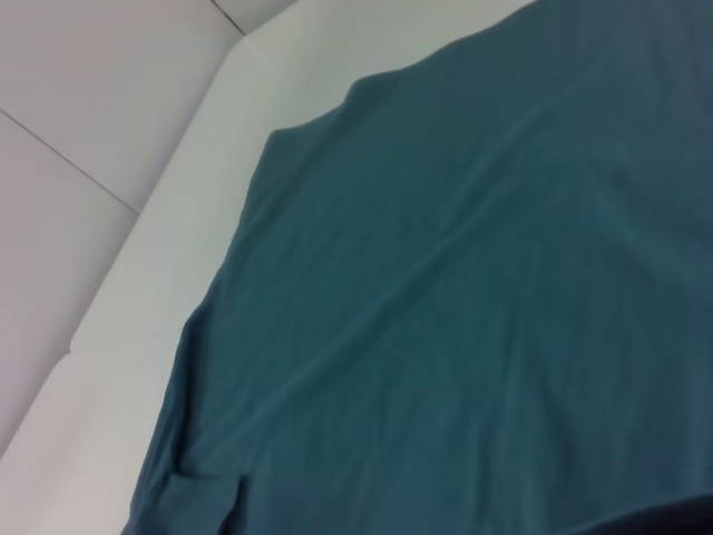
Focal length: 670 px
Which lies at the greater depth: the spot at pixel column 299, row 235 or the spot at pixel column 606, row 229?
The spot at pixel column 299, row 235.
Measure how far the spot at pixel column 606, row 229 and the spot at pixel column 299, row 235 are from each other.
~29.3 cm.
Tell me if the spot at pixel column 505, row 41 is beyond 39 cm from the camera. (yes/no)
Yes.
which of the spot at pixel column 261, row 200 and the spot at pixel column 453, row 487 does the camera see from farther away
The spot at pixel column 261, row 200.
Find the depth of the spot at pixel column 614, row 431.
~30.1 cm.
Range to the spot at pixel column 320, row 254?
~55.4 cm.
